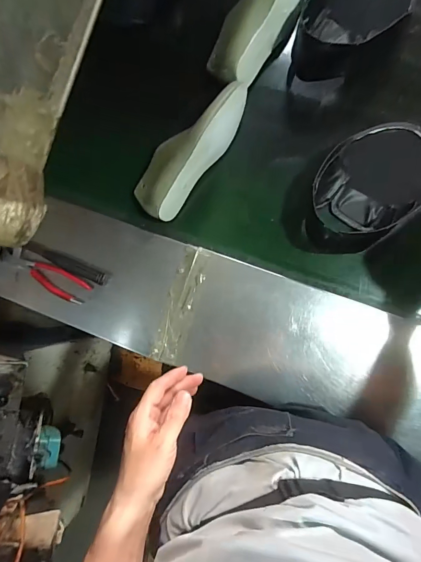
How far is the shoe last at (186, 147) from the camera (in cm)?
63.6
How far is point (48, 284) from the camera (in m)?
0.660
